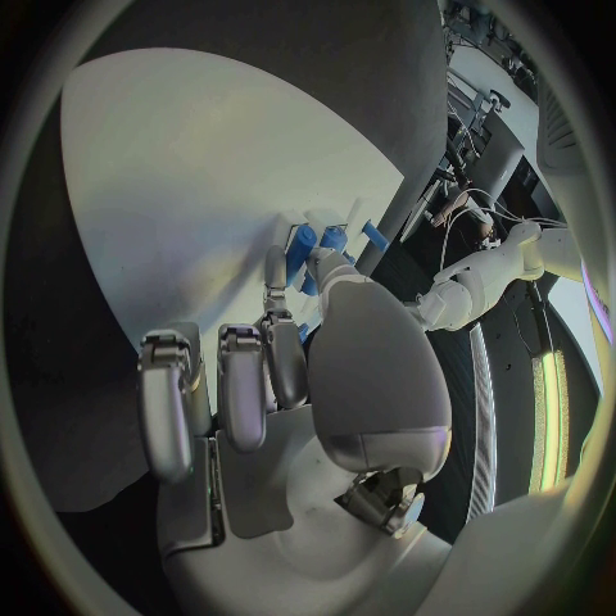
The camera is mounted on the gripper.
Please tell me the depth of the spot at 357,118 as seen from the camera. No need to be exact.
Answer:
Approx. 10 centimeters.
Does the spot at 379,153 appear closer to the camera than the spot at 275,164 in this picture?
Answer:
No.
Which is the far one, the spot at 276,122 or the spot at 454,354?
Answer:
The spot at 454,354.
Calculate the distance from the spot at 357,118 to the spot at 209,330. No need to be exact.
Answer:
Approx. 18 centimeters.
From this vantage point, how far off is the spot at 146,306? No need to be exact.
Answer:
Approx. 7 centimeters.
